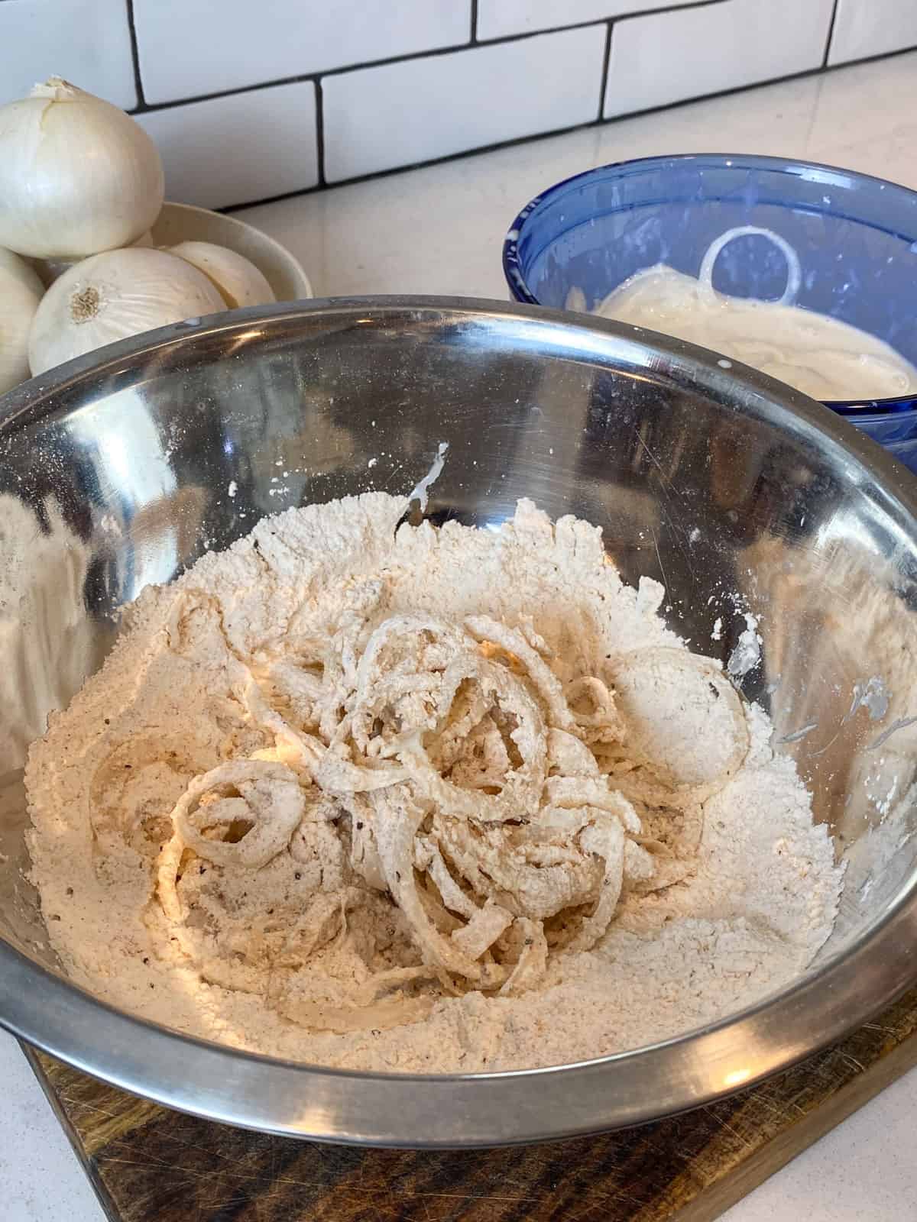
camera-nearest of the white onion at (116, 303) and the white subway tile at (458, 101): white onion
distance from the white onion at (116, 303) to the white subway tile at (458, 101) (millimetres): 416
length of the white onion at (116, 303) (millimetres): 95
